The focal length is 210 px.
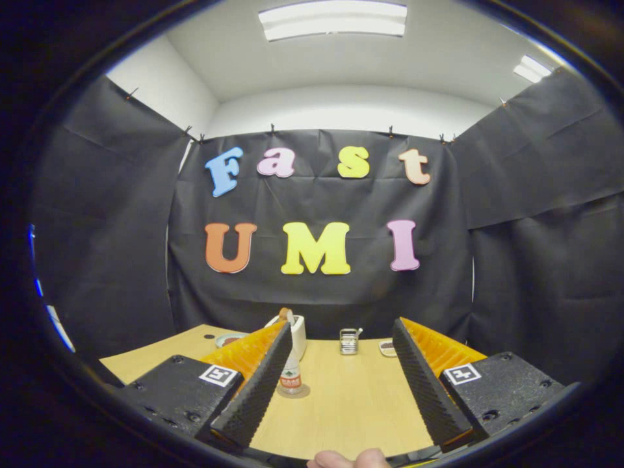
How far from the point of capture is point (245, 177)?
129.7cm

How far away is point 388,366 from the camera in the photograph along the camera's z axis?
0.508 m

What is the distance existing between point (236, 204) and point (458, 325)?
5.034 ft

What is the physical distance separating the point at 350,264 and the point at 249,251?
549mm

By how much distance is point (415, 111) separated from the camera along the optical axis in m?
1.358

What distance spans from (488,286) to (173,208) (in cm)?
200.3

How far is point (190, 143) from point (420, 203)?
6.044 ft

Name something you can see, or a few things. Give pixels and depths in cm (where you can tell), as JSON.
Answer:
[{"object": "small metal holder", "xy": [348, 341], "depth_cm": 72.4}, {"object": "white cup", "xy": [298, 333], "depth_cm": 67.4}, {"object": "small clear bottle", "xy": [290, 381]}, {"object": "wooden table", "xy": [348, 403]}, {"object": "little dish", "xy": [387, 348], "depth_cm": 64.7}, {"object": "round plate", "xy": [229, 339]}]

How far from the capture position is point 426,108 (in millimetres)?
1356

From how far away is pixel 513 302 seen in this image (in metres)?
0.592

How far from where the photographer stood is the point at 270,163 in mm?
1290

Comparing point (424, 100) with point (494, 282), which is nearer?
point (494, 282)

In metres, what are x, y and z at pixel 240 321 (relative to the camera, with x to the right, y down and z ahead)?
(-0.405, 0.531, 1.021)

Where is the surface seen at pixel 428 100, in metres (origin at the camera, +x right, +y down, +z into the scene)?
(1.006, -1.463, 1.381)

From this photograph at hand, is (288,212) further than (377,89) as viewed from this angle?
No

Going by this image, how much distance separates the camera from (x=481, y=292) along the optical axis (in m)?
0.831

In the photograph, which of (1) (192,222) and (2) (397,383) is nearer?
(2) (397,383)

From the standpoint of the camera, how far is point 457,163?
108.5 centimetres
